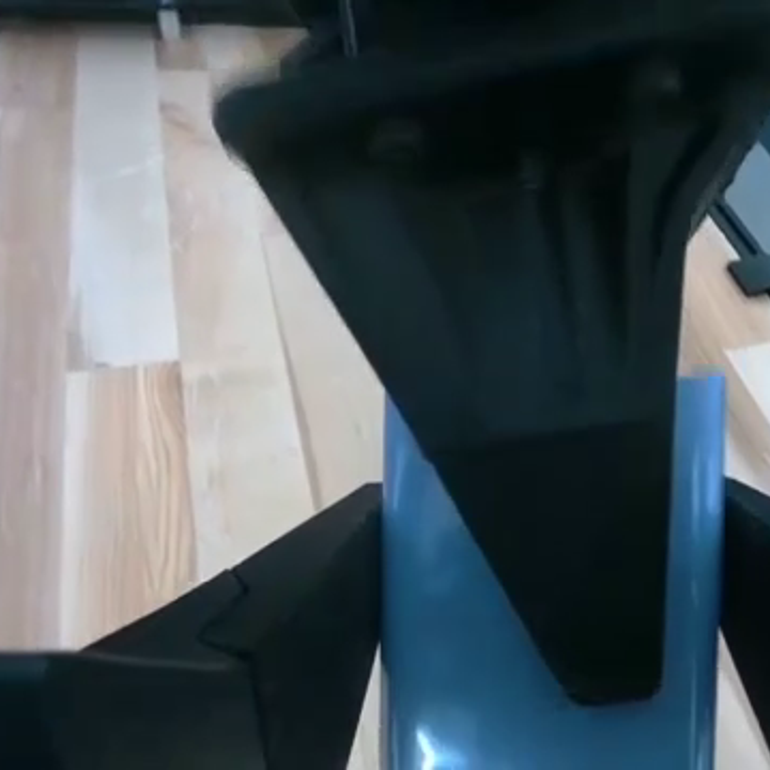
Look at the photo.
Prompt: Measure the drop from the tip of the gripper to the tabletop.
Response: 6.0 inches

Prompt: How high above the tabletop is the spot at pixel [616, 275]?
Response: 8.0 inches

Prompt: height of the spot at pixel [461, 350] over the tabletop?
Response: 7.6 inches

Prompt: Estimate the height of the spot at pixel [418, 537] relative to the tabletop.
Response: 6.6 inches

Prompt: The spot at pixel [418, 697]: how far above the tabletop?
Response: 6.0 inches

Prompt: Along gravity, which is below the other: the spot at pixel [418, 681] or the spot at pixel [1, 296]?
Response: the spot at pixel [1, 296]

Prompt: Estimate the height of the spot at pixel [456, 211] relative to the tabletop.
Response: 8.1 inches

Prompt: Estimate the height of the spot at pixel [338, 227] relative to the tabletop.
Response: 7.9 inches

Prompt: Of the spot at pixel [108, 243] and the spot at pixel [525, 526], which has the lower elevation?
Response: the spot at pixel [108, 243]

